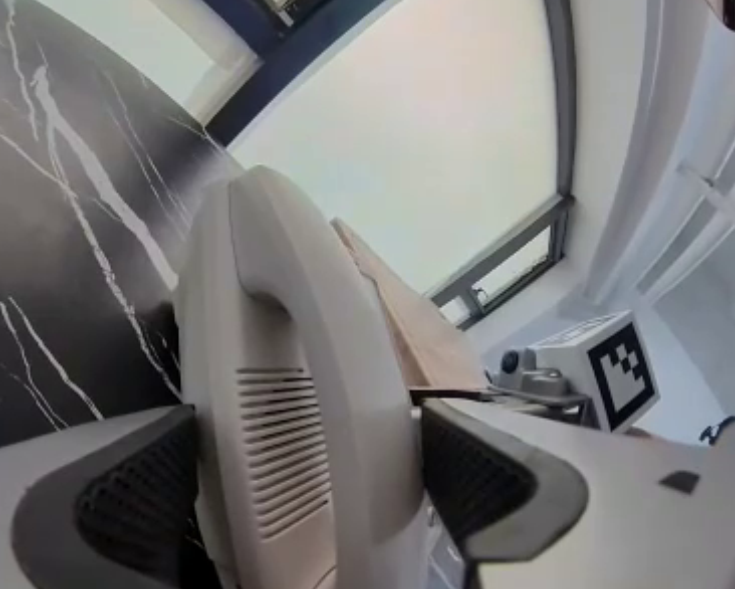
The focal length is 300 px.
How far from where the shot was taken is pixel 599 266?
7.311ft

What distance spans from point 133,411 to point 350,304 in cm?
9.2

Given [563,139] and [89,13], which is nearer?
[89,13]

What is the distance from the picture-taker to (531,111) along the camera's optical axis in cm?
109.0

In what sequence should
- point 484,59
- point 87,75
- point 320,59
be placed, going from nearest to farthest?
point 87,75
point 320,59
point 484,59

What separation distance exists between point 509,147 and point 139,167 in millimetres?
1416

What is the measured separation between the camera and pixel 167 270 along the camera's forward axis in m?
0.148

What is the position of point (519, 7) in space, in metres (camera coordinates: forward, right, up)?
(0.694, 0.532, 0.892)

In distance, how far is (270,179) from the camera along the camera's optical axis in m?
0.103

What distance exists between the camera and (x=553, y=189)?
1666 mm

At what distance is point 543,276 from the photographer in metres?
2.450

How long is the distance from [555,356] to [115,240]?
0.920ft

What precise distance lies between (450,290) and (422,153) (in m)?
1.043

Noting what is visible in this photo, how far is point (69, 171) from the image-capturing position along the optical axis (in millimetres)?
110

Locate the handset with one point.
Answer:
(302, 388)

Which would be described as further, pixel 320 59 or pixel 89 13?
pixel 320 59

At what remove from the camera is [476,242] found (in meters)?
1.706

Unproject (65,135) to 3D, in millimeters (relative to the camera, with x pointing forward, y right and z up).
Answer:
(115, -184, 95)
